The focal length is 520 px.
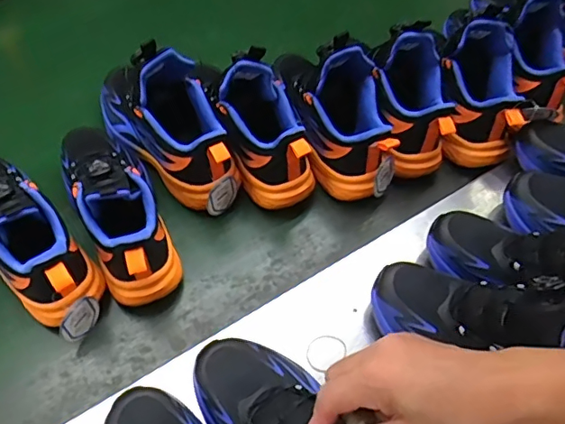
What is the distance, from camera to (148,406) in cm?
41.7

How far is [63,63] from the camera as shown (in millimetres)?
919

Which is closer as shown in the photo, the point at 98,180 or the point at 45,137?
the point at 98,180

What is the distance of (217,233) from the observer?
0.627 meters

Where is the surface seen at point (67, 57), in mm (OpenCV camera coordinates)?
(-385, -276, 917)

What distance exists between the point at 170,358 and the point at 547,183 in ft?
1.435

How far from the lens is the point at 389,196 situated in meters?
0.648

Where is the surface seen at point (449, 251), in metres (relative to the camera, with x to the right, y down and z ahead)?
(0.167, 0.039, 0.530)

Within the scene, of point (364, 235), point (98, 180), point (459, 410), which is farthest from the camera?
point (364, 235)

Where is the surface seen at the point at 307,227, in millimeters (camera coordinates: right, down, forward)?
(30, 19, 617)

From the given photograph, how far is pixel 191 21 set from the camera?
35.54 inches

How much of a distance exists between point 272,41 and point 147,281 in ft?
1.562

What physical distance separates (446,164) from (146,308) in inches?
15.96

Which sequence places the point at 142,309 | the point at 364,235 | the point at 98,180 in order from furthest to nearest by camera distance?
the point at 364,235
the point at 142,309
the point at 98,180

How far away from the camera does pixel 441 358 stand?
0.315 m

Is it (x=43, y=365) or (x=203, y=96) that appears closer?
(x=43, y=365)

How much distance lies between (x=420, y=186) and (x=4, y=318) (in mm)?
499

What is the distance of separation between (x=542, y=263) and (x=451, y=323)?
9.9 cm

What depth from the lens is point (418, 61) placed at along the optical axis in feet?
2.059

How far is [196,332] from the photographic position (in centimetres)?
53.0

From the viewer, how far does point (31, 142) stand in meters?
0.666

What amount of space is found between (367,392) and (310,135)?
1.226 ft
